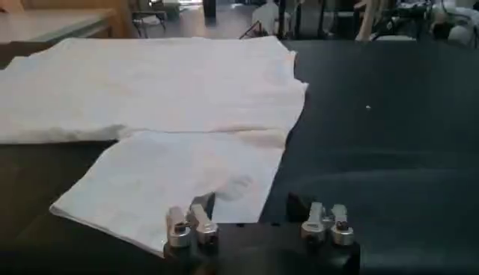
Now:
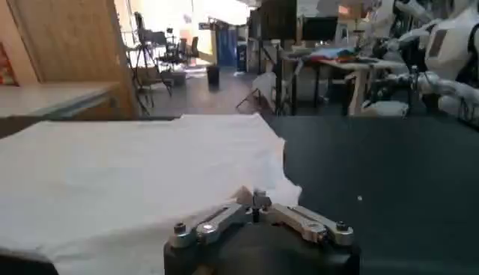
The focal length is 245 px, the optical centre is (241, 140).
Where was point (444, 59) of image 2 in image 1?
out of view
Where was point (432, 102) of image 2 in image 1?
[443, 33]
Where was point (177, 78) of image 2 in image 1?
[169, 12]
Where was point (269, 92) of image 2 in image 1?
[271, 25]
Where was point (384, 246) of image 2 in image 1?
[387, 141]
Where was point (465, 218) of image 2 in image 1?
[459, 121]
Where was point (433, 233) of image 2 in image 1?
[430, 132]
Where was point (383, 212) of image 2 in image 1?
[388, 118]
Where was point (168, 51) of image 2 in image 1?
out of view
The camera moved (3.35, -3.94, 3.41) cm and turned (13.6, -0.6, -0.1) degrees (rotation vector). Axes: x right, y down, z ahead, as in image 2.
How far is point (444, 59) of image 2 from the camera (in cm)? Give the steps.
Match in image 1: out of view, so can't triangulate
Estimated depth ≈ 157.2 cm
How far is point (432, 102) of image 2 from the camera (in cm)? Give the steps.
Match in image 1: (443, 33)
Lens distortion: small
Without the rotation = (443, 33) rotated by (-13.6, 0.6, 0.1) degrees = (433, 97)
Disparity in y = 97 - 102 = -5 px, too small to triangulate
Estimated depth ≈ 161.8 cm
